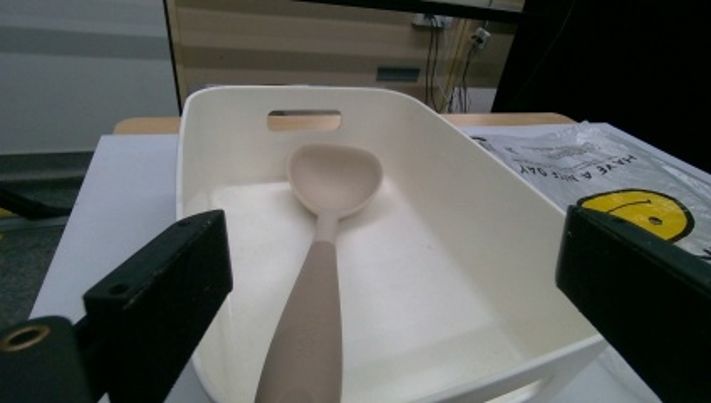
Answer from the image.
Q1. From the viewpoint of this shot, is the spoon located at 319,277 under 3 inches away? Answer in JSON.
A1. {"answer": false}

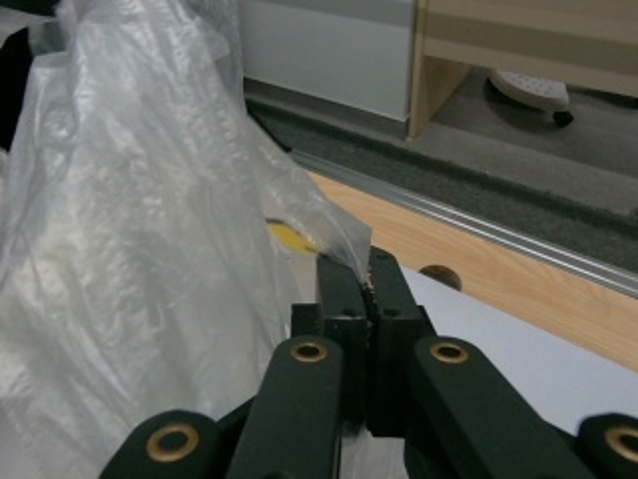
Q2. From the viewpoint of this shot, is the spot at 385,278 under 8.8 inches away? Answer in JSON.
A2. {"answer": true}

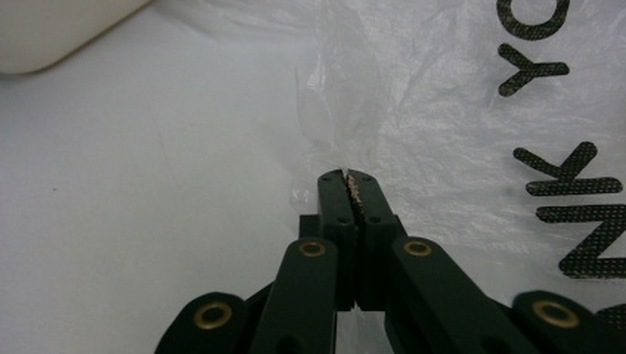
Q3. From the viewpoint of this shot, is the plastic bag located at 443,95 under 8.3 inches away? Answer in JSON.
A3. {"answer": true}

